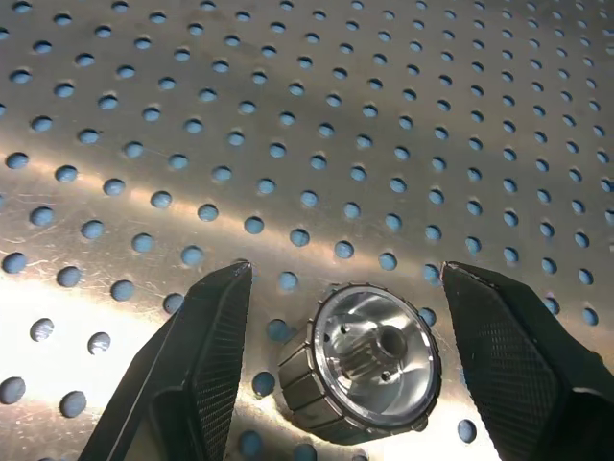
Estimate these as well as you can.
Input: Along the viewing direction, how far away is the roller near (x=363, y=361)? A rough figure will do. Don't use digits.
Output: ninety-seven millimetres
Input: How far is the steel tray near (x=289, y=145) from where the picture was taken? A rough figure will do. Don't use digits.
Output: one hundred sixty-six millimetres
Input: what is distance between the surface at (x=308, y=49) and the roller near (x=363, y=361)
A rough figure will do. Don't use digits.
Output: one hundred fifty-nine millimetres
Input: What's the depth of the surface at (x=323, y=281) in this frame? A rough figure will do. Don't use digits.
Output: one hundred forty-three millimetres
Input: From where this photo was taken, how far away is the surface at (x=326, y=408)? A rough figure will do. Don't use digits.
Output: ninety-five millimetres
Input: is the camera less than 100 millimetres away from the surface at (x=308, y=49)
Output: no
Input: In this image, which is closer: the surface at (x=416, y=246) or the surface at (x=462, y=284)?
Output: the surface at (x=462, y=284)
